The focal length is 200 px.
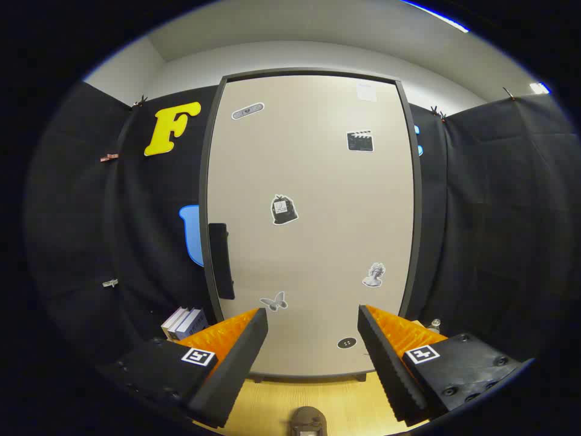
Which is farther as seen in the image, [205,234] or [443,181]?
[443,181]

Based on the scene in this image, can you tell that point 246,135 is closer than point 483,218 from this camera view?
Yes

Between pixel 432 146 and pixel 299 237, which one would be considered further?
pixel 432 146

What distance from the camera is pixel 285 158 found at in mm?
312

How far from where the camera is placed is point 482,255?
57.2cm

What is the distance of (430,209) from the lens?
816 millimetres

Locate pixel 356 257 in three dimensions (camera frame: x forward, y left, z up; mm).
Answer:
(311, -110, -75)

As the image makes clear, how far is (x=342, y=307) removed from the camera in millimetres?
323

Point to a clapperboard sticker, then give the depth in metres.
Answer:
(360, 140), 0.296 metres

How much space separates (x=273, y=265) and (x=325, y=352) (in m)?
0.268

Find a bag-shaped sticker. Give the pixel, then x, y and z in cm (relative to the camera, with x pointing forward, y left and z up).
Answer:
[284,210], at (31.7, 0.9, 1.4)

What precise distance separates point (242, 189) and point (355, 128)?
0.740 feet

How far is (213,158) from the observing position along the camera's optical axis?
0.327 metres

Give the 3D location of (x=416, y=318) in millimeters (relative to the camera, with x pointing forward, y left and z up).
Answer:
(858, -733, -686)

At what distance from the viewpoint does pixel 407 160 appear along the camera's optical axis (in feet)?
0.945

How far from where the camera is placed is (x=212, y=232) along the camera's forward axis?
0.338 meters

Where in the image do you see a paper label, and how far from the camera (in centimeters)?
[367,92], 28.6 centimeters

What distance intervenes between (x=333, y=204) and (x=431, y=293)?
1023mm

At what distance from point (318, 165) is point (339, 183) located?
0.046m

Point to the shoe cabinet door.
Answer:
(308, 230)

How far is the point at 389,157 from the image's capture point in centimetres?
29.2
